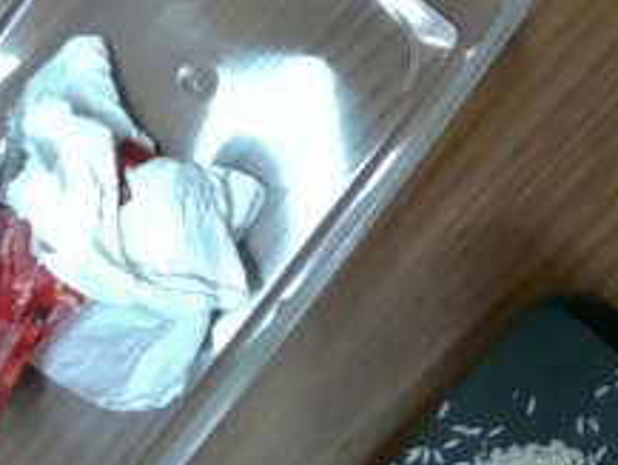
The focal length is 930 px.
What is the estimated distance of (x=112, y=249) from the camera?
0.355 m

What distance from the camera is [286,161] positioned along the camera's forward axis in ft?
1.265

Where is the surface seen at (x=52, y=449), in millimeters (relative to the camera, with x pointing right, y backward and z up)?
(-109, -394, -91)

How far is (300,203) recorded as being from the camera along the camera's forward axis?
38.6 centimetres

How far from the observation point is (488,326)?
0.383 metres

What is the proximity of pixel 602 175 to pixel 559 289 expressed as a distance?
50mm

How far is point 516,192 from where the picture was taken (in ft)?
1.249

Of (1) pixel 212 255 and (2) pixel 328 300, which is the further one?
(2) pixel 328 300

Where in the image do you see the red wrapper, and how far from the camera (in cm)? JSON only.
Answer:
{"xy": [4, 315], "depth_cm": 36.0}

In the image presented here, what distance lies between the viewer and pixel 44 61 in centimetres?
39.1

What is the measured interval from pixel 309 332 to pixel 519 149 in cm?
11.5

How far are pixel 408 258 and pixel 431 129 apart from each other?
9.7 cm

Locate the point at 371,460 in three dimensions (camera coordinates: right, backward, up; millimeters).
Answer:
(26, -388, -94)

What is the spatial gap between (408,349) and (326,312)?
1.47 inches

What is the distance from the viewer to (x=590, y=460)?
1.233 ft

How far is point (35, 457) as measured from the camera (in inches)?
15.55
